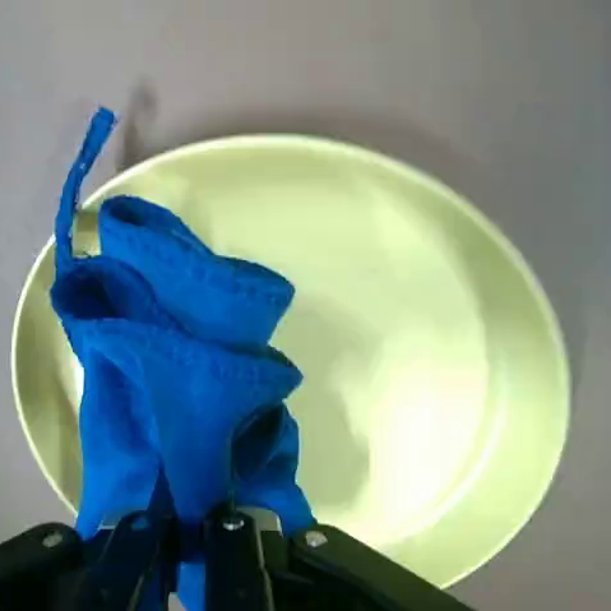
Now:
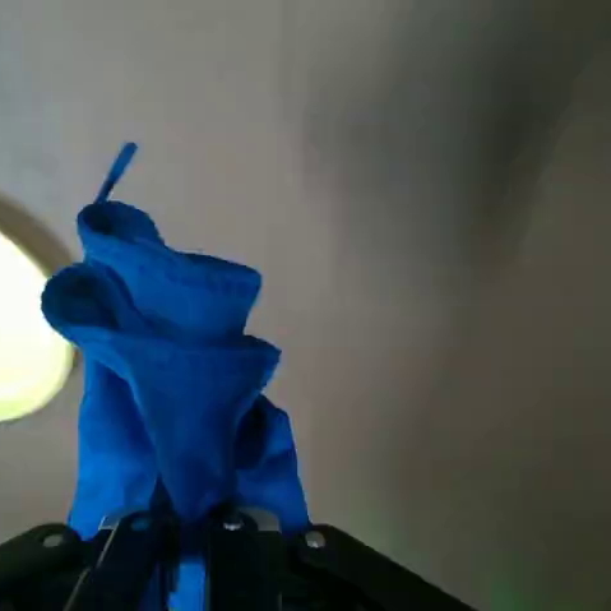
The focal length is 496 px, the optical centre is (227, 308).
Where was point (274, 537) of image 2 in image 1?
on the gripper
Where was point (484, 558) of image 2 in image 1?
out of view
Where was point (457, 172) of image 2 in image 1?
out of view
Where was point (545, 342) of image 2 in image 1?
out of view
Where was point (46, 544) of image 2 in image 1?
on the gripper
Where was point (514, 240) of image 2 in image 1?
out of view
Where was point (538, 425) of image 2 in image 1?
out of view
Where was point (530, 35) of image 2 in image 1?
out of view
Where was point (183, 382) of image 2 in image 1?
moved
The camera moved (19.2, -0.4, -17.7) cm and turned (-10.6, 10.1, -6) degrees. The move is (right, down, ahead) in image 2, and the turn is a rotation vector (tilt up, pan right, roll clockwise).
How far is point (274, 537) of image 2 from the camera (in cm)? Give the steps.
Match in image 1: it moves with the camera, so can't triangulate
Depth by eye ≈ 10.8 cm
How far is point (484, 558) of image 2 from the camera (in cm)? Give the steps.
Match in image 1: out of view, so can't triangulate
Depth by eye ≈ 47.5 cm
